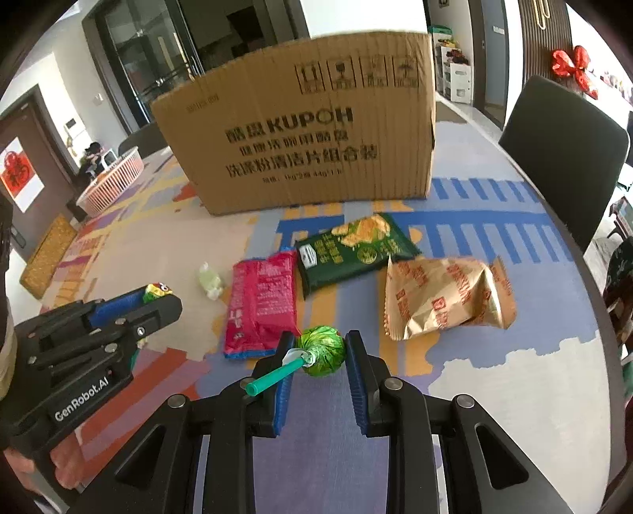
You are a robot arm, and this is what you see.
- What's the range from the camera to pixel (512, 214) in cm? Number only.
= 17.1
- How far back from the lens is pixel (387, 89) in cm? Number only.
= 12.3
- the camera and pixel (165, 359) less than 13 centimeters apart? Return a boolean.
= false
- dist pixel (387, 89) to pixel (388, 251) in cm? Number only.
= 11.4
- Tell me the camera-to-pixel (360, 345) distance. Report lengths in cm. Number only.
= 10.0
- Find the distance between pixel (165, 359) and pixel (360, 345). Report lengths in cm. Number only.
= 15.7
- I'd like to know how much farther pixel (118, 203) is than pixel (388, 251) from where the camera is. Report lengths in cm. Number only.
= 25.9
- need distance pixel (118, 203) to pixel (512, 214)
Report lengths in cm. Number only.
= 72.6
